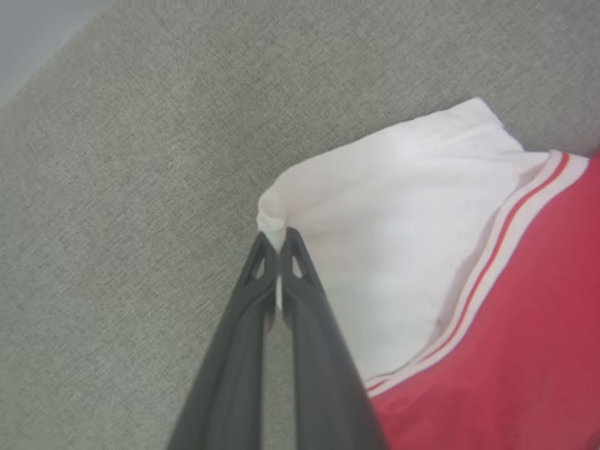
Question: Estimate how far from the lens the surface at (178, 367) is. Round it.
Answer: The depth is 17 cm.

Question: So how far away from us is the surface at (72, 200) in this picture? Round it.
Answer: 17 cm, roughly.

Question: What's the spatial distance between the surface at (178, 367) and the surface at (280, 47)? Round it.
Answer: Roughly 18 cm in a straight line.

